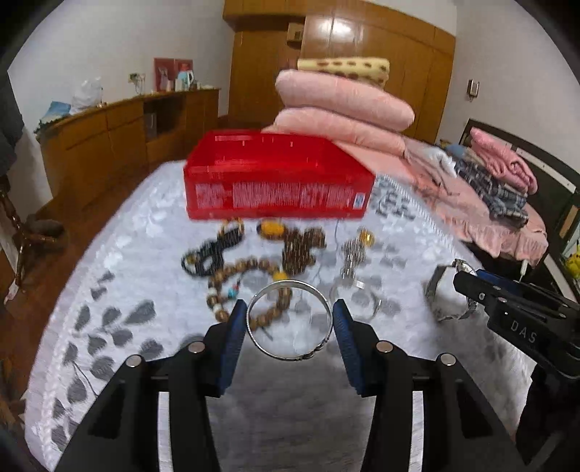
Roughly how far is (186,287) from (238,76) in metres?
4.160

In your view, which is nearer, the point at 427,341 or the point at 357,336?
the point at 357,336

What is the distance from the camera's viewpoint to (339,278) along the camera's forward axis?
216 mm

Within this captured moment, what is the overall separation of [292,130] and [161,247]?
2.931ft

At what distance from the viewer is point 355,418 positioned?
0.113 metres

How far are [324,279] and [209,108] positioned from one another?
2747mm

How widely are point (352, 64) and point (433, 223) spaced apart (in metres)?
0.884

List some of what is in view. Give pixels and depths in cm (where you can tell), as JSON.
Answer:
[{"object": "white bedspread", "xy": [145, 254], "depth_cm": 20.3}, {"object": "metal chain", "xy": [352, 251]}, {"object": "red open box", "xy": [277, 178], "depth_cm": 24.5}, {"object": "black beaded strand", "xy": [214, 251]}, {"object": "wooden cabinet", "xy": [109, 138]}, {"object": "silver bangle", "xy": [290, 287]}]

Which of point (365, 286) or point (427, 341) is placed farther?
point (365, 286)

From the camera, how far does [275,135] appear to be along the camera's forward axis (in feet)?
1.359

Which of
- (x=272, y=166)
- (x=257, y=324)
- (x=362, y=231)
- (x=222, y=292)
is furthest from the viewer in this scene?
(x=272, y=166)

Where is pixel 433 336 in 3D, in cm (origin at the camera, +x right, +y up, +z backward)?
(13.6, -8.4, -16.8)

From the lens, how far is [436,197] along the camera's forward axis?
2.511 feet

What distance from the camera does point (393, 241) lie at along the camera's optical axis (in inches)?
10.88

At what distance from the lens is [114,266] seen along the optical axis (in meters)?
0.181

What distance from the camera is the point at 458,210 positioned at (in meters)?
0.766

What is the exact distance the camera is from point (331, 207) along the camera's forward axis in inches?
11.25

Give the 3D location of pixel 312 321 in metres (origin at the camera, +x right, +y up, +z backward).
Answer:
(0.018, -0.060, -0.176)
